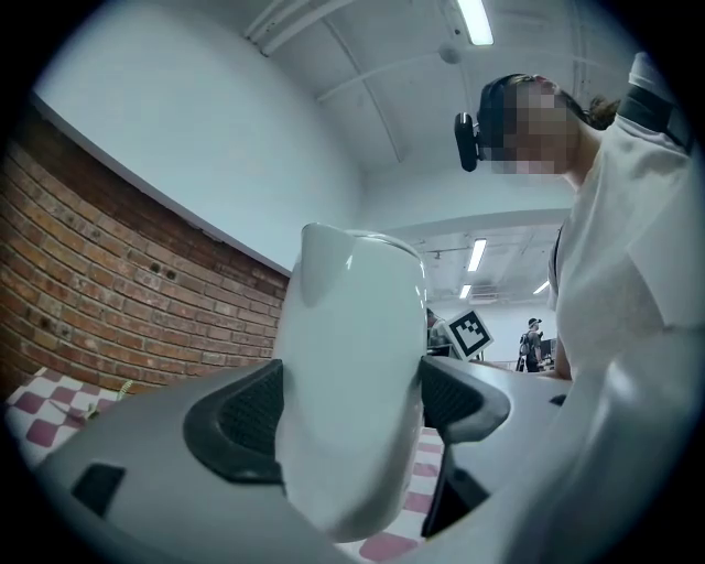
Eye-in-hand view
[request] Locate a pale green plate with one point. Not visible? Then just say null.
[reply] null
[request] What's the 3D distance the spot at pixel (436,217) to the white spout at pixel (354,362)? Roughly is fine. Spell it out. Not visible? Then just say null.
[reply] Five feet
